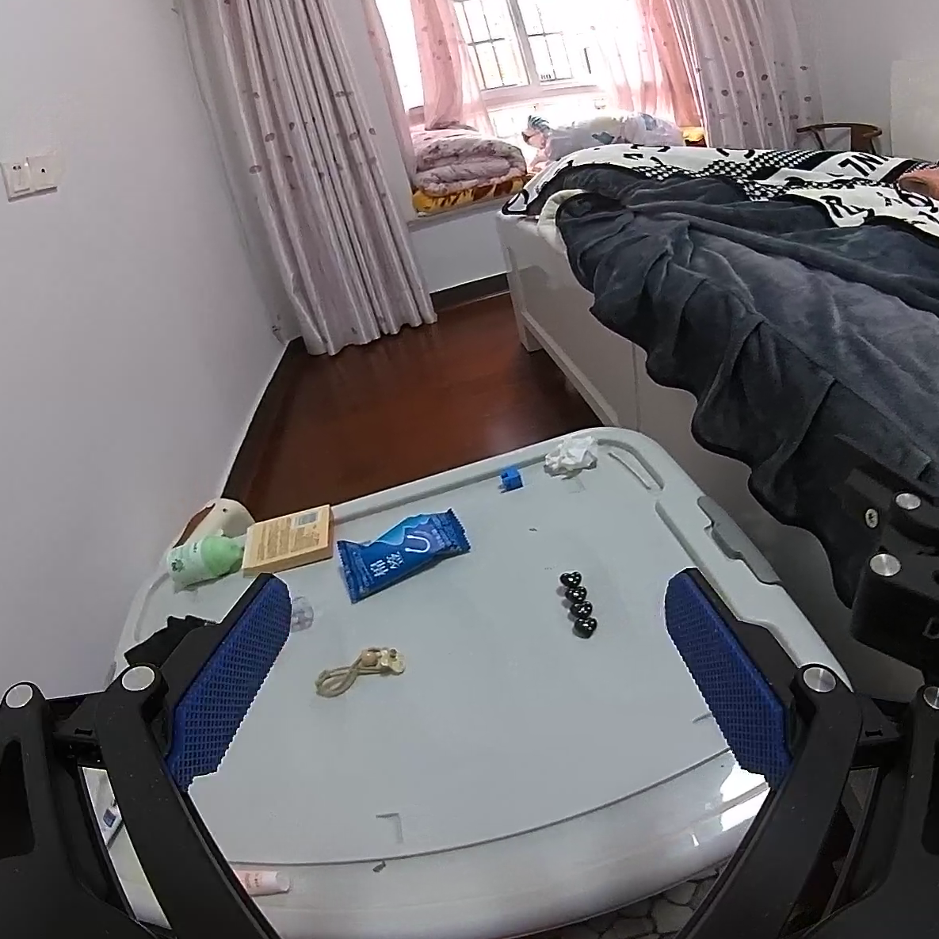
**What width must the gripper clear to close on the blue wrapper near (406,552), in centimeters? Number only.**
5.1

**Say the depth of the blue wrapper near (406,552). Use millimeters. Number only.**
434

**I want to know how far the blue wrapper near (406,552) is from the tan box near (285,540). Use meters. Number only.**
0.151

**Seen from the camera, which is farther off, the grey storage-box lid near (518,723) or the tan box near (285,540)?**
tan box

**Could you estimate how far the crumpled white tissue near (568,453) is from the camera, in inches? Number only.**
19.7

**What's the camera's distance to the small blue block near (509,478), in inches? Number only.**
19.7

